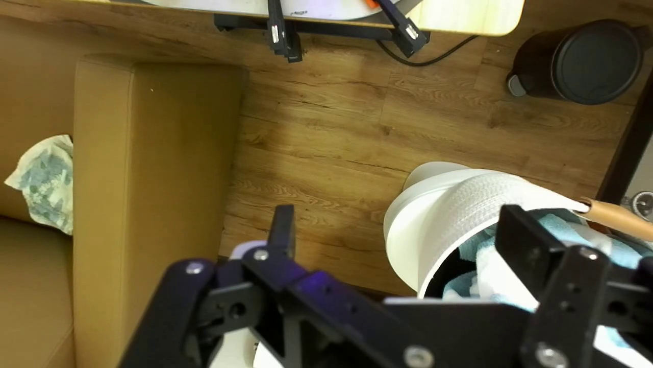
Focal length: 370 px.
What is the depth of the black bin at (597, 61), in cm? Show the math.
Real size ≈ 18.6 cm
Opposite edges: (574, 102), (583, 24)
Apparent size = √((583 − 574)² + (102 − 24)²) = 79 px
Distance = focal length × real size / apparent size = 370 × 18.6 / 79 = 87.1 cm
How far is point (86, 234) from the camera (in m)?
0.718
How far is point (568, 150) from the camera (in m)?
1.301
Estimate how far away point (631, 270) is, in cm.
11.5
